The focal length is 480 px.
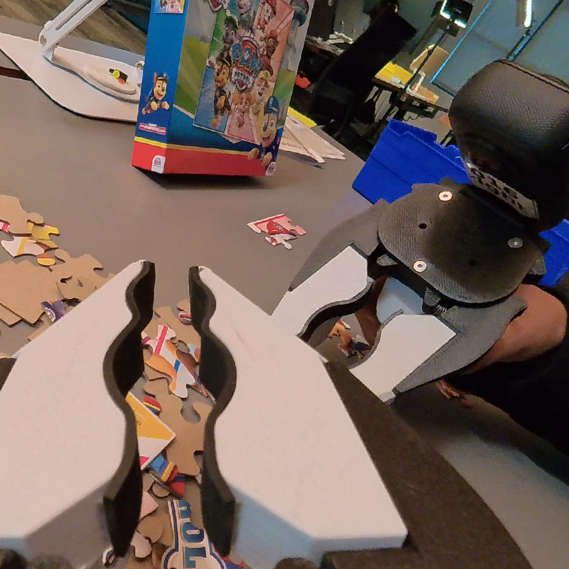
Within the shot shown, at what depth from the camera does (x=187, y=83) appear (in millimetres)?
387

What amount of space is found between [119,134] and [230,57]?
0.124m

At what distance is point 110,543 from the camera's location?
0.066 m

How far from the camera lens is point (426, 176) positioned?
27.72 inches

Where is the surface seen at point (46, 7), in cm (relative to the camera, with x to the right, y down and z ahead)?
(-173.8, -197.9, 323.7)

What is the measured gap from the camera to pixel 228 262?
373 millimetres

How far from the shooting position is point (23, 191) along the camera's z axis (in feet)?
0.950

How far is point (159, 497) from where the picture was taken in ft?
0.596

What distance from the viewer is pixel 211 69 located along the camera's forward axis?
1.331ft

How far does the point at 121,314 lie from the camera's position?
0.103 meters

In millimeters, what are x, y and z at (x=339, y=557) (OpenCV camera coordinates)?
(6, 36, 63)

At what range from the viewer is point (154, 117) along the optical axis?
39.1 centimetres

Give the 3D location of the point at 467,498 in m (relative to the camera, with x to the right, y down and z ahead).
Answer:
(0.025, 0.032, 0.075)

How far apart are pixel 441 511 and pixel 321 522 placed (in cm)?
1.7
